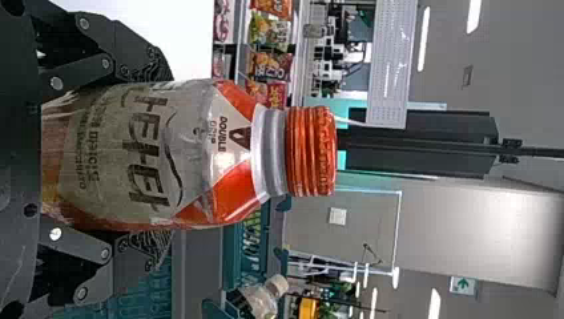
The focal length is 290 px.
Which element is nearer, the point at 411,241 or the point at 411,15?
the point at 411,15

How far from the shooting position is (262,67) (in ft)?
4.870

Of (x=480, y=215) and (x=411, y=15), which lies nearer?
(x=411, y=15)

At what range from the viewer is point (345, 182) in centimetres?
224.1

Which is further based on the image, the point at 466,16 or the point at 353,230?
the point at 466,16

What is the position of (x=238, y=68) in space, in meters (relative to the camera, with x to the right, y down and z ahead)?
(-0.210, -0.436, 1.395)

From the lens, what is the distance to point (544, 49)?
245.1cm

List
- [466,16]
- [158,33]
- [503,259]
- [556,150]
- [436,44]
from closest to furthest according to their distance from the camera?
[158,33], [556,150], [503,259], [466,16], [436,44]

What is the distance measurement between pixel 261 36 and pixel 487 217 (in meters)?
1.987

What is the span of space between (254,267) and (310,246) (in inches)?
73.54

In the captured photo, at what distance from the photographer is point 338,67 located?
8890mm

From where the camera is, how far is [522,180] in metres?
2.396

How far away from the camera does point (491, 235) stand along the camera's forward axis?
205.9 centimetres

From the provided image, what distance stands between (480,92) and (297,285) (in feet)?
20.801

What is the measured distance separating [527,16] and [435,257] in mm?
2528

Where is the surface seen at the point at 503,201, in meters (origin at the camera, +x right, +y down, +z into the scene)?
(1.572, 0.306, 2.025)

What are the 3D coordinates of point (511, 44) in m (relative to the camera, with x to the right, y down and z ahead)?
(2.354, -1.171, 2.926)

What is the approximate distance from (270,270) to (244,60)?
112.7cm

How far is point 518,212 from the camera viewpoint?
6.604ft

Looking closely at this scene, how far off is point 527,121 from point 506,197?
959mm

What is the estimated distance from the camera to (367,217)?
7.345 ft

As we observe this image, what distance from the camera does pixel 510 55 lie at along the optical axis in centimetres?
291.2

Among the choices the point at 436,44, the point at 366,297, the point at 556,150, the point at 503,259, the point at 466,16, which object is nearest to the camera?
the point at 556,150
